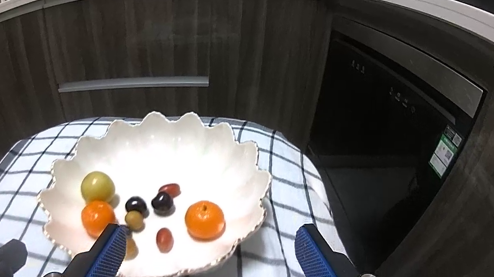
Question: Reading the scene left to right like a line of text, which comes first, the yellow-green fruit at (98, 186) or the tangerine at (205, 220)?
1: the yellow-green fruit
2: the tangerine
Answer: 1

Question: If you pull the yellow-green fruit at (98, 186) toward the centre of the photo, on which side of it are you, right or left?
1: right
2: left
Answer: 1

